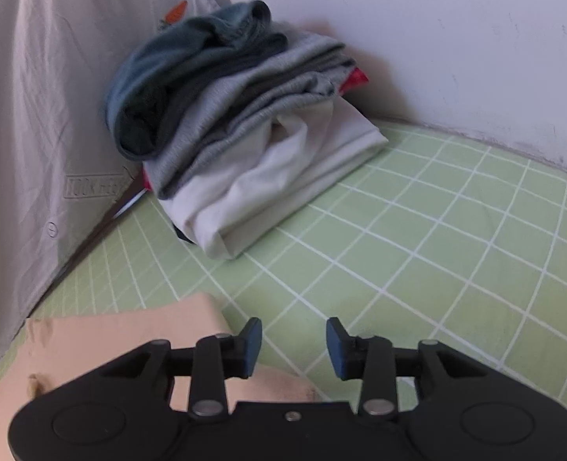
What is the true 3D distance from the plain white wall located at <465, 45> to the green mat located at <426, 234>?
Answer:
19.3 centimetres.
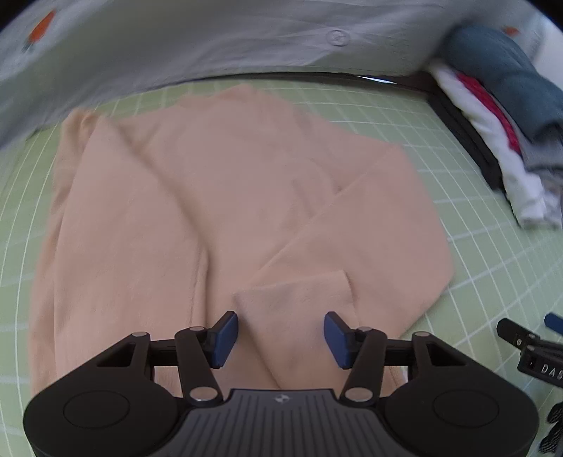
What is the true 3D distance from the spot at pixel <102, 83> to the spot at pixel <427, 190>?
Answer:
47.1 centimetres.
